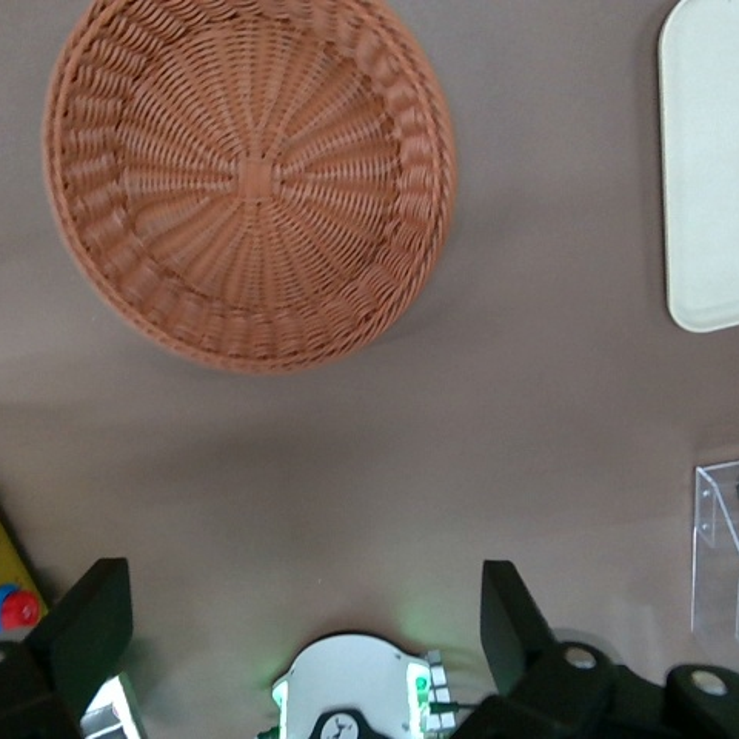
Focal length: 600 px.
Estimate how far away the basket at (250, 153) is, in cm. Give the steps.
Physical size ≈ 28.9 cm
Edge pixels: (48, 186), (454, 186)
Size in the image = 454 - 48 = 406 px
Depth = focal length · physical size / size in the image = 600 · 28.9 / 406 = 42.7 cm
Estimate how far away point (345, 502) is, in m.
0.608
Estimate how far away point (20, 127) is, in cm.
45.8
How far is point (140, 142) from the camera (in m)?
0.452
